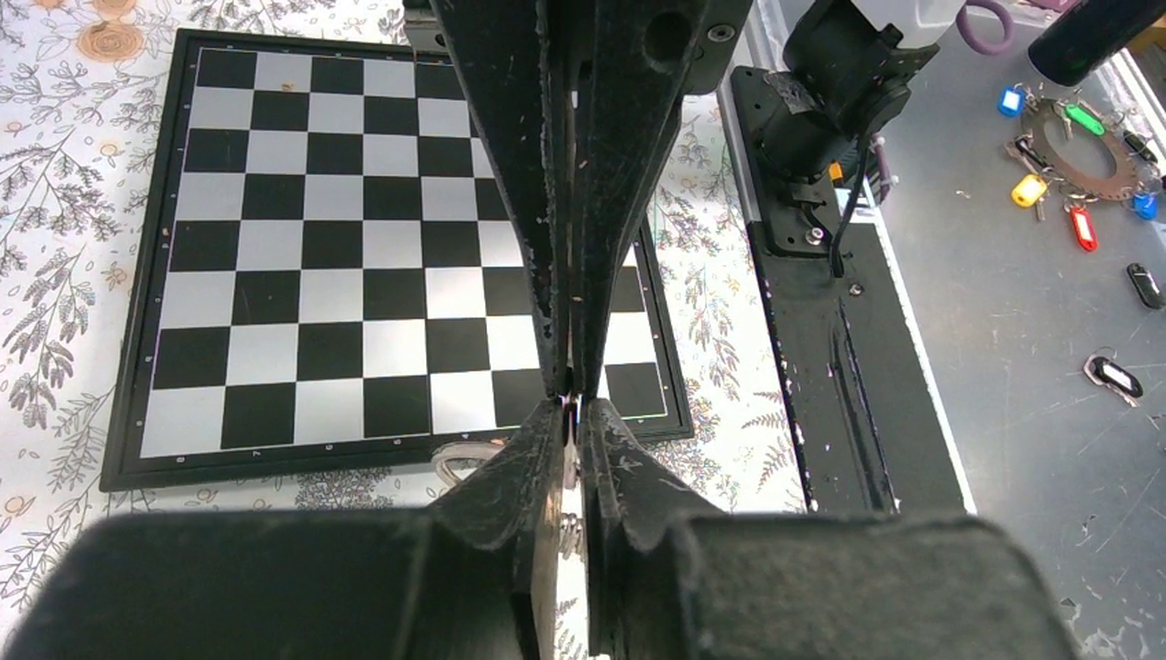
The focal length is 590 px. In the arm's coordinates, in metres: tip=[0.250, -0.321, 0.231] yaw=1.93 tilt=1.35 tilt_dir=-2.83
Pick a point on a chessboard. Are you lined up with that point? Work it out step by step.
Chessboard: pixel (344, 248)
Going straight down, the gripper lands at: (506, 534)
Error right in the picture ≈ -0.111 m
Error up in the picture ≈ 0.165 m
Picture right, in the arm's axes = (cos(yaw), sin(yaw)) = (cos(1.93), sin(1.93)) = (-0.352, 0.936)
Picture up, in the arm's axes = (-sin(yaw), cos(yaw)) = (-0.936, -0.352)
Move = error right × picture right + error up × picture up = -0.111 × (-0.352, 0.936) + 0.165 × (-0.936, -0.352) = (-0.115, -0.162) m
Target = tip + move = (0.250, -0.321) + (-0.115, -0.162) = (0.135, -0.483) m
Length of the move = √((-0.115)² + (-0.162)²) = 0.199 m
Lined up (within 0.02 m)? 0.199 ≥ 0.02, so no
